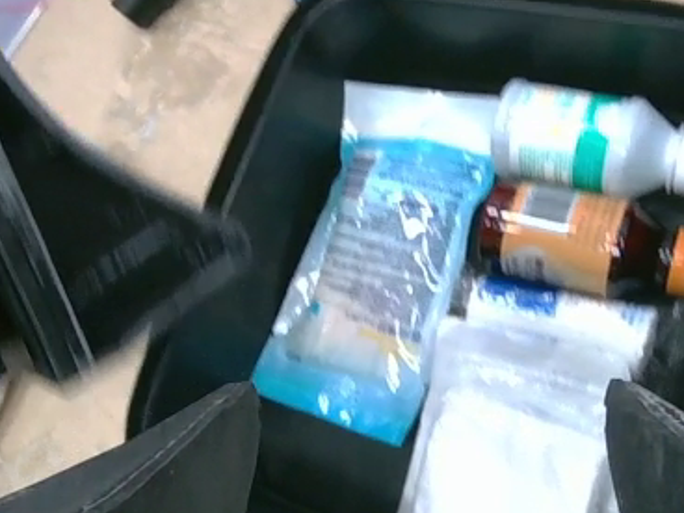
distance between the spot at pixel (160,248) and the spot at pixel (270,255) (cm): 14.2
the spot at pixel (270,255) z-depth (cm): 37.8
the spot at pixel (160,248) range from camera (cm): 23.8
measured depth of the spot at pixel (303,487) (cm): 36.3
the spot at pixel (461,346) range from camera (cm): 32.5
